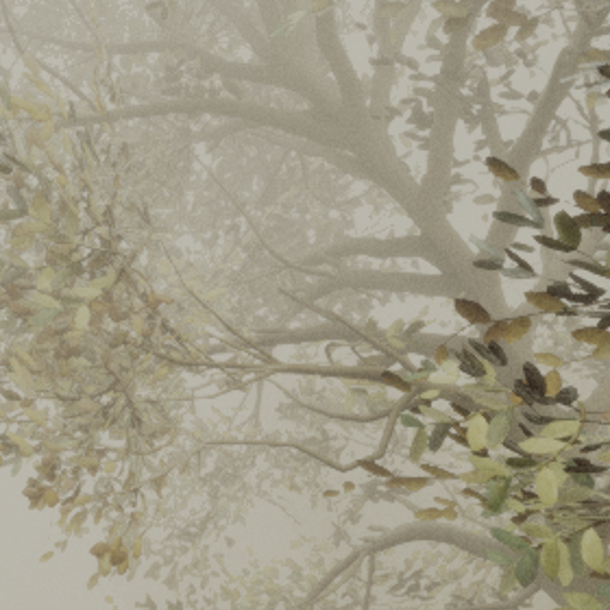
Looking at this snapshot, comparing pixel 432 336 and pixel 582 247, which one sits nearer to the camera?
pixel 432 336

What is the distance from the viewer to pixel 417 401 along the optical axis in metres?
5.88

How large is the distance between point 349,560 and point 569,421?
6.05 metres

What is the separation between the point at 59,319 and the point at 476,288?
4.63m

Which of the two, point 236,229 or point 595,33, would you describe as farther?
point 236,229

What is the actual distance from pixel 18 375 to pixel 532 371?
2.92 metres

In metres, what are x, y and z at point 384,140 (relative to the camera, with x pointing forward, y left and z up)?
(8.09, -0.79, 1.82)

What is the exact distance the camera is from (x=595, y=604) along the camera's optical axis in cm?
373

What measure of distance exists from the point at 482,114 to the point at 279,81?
7.91 feet

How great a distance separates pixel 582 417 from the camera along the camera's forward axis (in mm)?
3219

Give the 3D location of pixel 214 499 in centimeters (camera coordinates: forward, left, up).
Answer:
(1076, 148, -305)

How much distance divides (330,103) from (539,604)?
20.8 m

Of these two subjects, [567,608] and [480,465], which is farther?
[567,608]

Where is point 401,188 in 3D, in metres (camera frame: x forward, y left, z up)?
(7.94, -0.96, 1.26)

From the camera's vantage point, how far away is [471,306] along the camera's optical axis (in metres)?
3.47

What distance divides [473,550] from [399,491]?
2.34 metres

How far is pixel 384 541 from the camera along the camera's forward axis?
8.35 metres

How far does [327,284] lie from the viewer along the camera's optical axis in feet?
29.6

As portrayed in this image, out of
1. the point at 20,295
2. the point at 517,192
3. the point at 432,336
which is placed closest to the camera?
the point at 517,192

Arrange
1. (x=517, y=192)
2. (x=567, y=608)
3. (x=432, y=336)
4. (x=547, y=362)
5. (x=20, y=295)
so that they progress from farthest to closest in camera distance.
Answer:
(x=432, y=336), (x=20, y=295), (x=567, y=608), (x=547, y=362), (x=517, y=192)

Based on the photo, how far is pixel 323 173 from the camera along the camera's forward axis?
37.5 feet

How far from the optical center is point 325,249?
30.2ft

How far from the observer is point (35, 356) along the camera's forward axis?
175 inches
